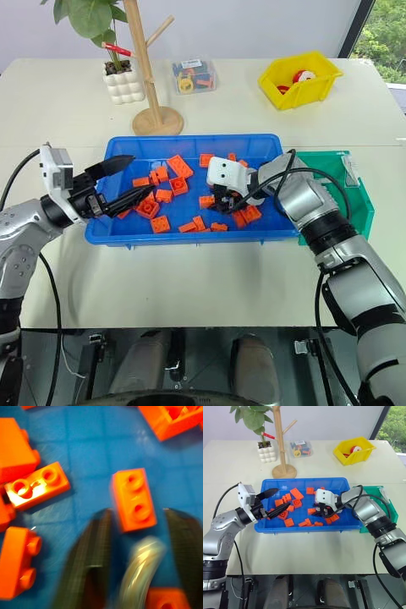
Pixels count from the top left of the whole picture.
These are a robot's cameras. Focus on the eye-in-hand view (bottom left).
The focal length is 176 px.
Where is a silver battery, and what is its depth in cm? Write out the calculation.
Position in the image: (142, 566)
Edge pixels: (126, 569), (152, 578)
Span in the image = √((152 − 126)² + (578 − 569)²) = 28 px
Real span ≈ 1.3 cm
Depth = focal length × real span ÷ span in the image = 176 × 1.3 ÷ 28 = 8.2 cm
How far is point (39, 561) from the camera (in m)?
0.094
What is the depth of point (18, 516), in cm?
9.8
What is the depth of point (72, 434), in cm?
11.5
